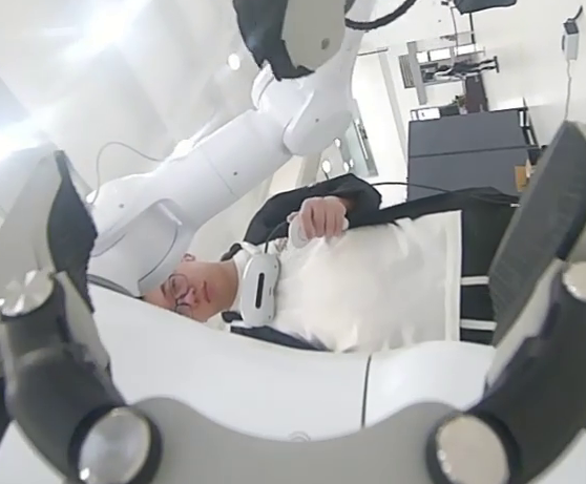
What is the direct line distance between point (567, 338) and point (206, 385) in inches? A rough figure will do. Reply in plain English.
Somewhere around 13 in.
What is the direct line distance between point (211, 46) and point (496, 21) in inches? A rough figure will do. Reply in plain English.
Somewhere around 143 in.
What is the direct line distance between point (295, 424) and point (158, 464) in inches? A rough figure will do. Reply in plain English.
Somewhere around 12 in.
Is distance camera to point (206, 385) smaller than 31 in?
yes
